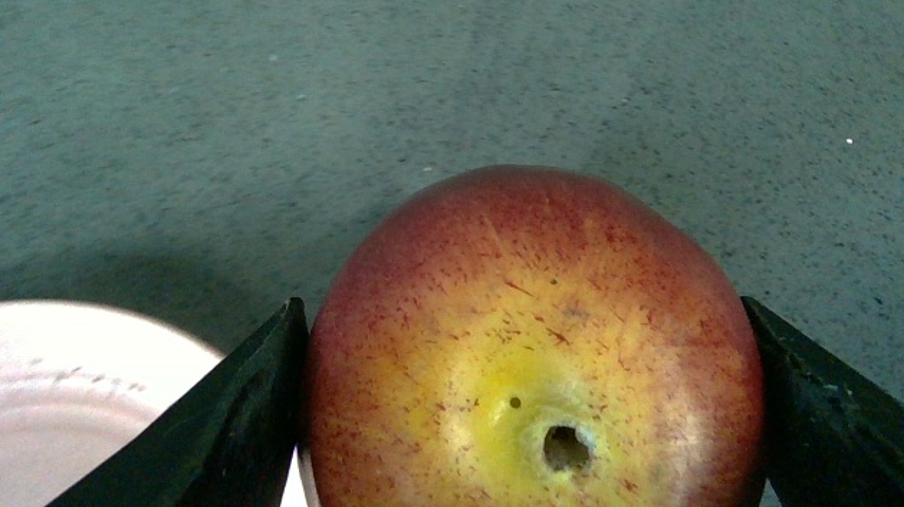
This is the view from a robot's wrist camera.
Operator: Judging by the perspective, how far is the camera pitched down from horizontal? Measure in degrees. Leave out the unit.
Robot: 65
